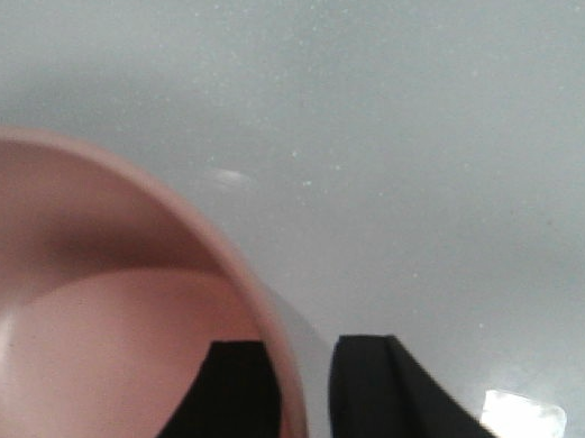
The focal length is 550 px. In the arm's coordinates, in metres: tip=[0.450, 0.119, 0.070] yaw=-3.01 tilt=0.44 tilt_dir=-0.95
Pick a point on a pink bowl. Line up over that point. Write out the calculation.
Pink bowl: pixel (88, 288)
Spot straight below the gripper: (304, 381)
Gap right in the picture ≈ -0.072 m
Gap up in the picture ≈ 0.018 m
Picture right, in the arm's axes = (cos(yaw), sin(yaw)) = (cos(-3.01), sin(-3.01)) = (-0.991, -0.131)
Picture up, in the arm's axes = (-sin(yaw), cos(yaw)) = (0.131, -0.991)
Move = gap right × picture right + gap up × picture up = -0.072 × (-0.991, -0.131) + 0.018 × (0.131, -0.991) = (0.074, -0.008) m
New position = tip + move = (0.450, 0.119) + (0.074, -0.008) = (0.524, 0.111) m
Length of the move = √(0.074² + (-0.008)²) = 0.074 m
Lined up before moving (within 0.02 m)? 0.074 ≥ 0.02, so no
